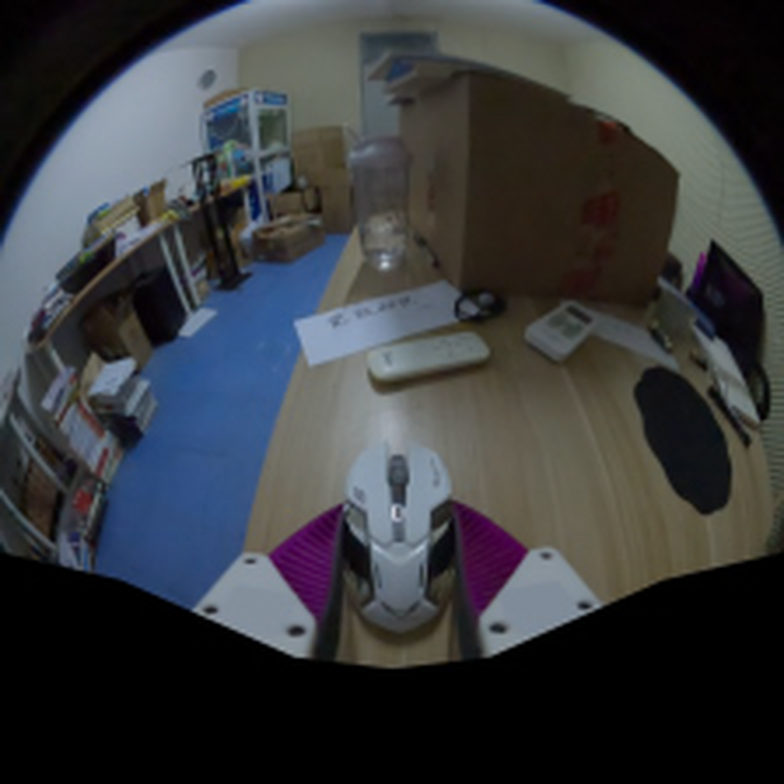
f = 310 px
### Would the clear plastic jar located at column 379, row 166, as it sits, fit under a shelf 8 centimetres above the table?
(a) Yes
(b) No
b

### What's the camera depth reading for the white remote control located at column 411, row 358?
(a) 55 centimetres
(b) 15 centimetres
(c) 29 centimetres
c

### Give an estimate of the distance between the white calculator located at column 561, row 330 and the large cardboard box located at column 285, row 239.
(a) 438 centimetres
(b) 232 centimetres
b

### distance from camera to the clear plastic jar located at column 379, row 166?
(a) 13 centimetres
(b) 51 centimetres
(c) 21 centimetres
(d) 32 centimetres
d

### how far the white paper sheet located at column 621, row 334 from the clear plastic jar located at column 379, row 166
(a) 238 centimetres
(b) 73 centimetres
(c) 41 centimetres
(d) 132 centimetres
c

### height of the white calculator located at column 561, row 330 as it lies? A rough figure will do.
2 centimetres

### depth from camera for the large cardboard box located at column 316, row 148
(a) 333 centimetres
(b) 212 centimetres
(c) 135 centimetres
b

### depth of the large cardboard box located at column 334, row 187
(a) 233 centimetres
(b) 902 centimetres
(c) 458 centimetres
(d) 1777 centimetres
a

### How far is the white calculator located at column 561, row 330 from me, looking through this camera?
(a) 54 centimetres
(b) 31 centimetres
b

